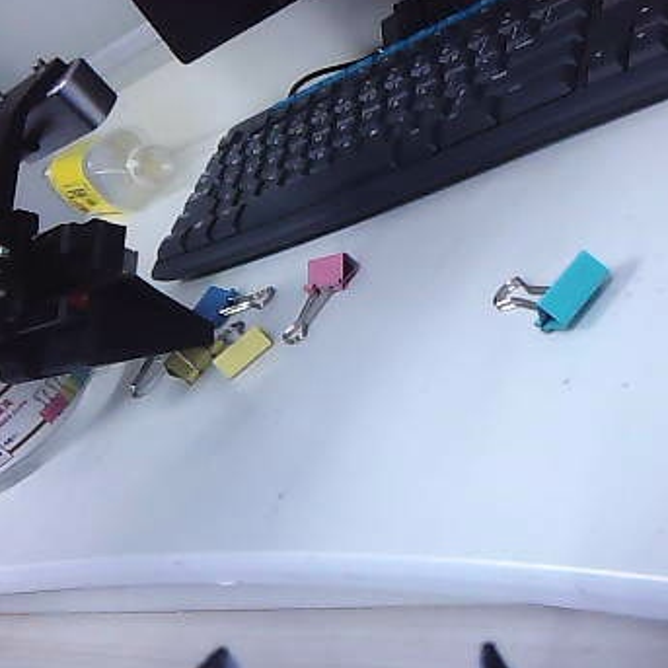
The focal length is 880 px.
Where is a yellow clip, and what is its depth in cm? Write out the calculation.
Location: (254, 343)
Endpoints: (220, 371), (264, 333)
Apparent size = √((264 - 220)² + (371 - 333)²) = 58 px
True size ≈ 2.7 cm
Depth = focal length × true size / apparent size = 880 × 2.7 / 58 = 41.0 cm
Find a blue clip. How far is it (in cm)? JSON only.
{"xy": [561, 300], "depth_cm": 28.4}
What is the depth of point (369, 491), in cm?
28.4
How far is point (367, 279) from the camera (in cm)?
39.9
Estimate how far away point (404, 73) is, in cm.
49.3
